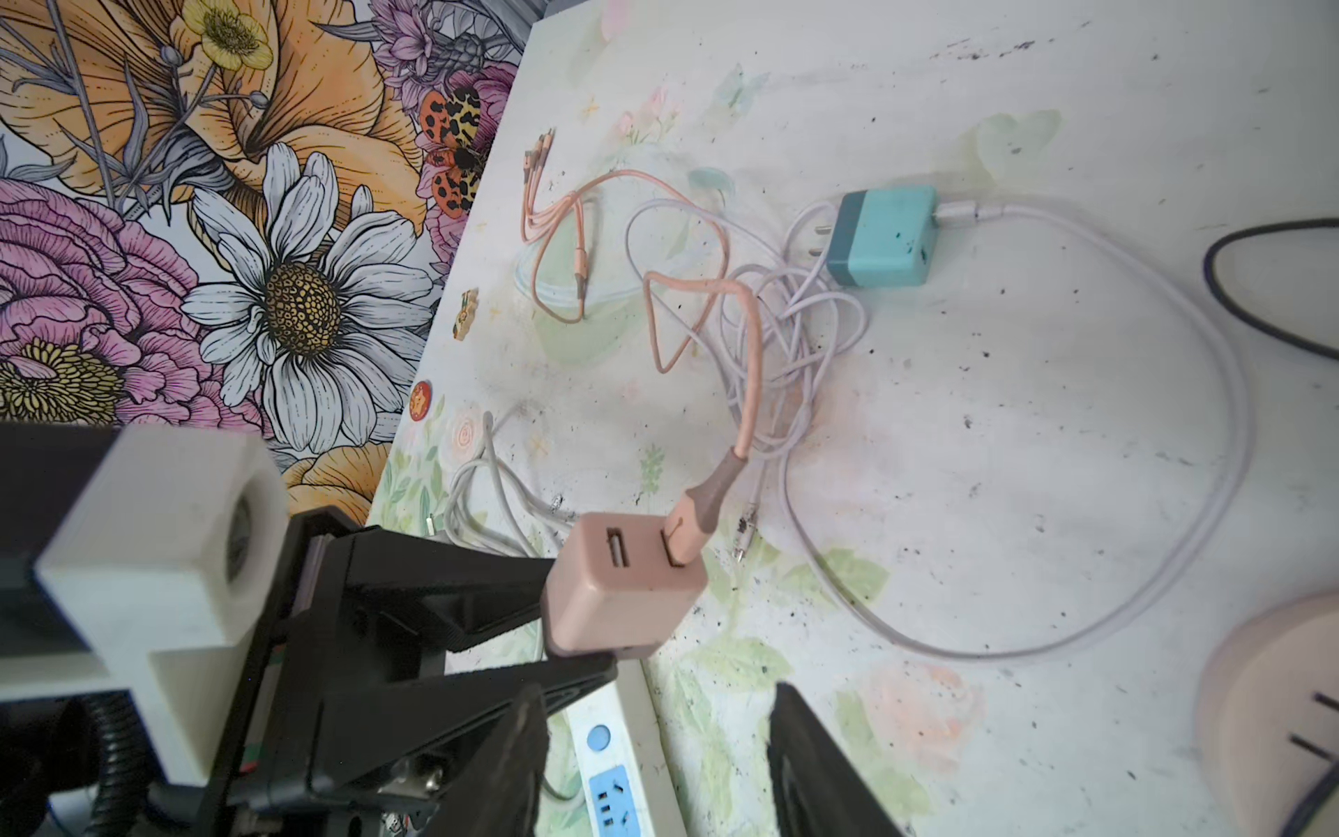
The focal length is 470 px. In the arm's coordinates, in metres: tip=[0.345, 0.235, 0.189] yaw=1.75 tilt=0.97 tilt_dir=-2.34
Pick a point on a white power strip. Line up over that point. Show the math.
White power strip: at (616, 768)
Spot straight below the gripper: (888, 634)
Offset right in the picture ≈ -0.154 m
Offset up in the picture ≈ -0.076 m
Picture right, in the arm's axes = (cos(yaw), sin(yaw)) = (cos(1.75), sin(1.75)) = (-0.178, 0.984)
Picture up, in the arm's axes = (-sin(yaw), cos(yaw)) = (-0.984, -0.178)
Move = offset right · picture right + offset up · picture up = -0.154 · (-0.178, 0.984) + (-0.076) · (-0.984, -0.178) = (0.102, -0.138) m
Target = tip + move = (0.345, 0.235) + (0.102, -0.138) = (0.447, 0.097) m
Length of the move = √(0.102² + (-0.138)²) = 0.172 m
Lined up before moving (within 0.02 m)? 0.172 ≥ 0.02, so no
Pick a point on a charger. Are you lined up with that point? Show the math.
Charger: at (623, 586)
Spot straight below the gripper: (888, 634)
Offset right in the picture ≈ -0.026 m
Offset up in the picture ≈ 0.022 m
Picture right, in the arm's axes = (cos(yaw), sin(yaw)) = (cos(1.75), sin(1.75)) = (-0.178, 0.984)
Picture up, in the arm's axes = (-sin(yaw), cos(yaw)) = (-0.984, -0.178)
Move = offset right · picture right + offset up · picture up = -0.026 · (-0.178, 0.984) + 0.022 · (-0.984, -0.178) = (-0.017, -0.029) m
Target = tip + move = (0.345, 0.235) + (-0.017, -0.029) = (0.328, 0.206) m
Length of the move = √((-0.017)² + (-0.029)²) = 0.034 m
Lined up (within 0.02 m)? 0.034 ≥ 0.02, so no
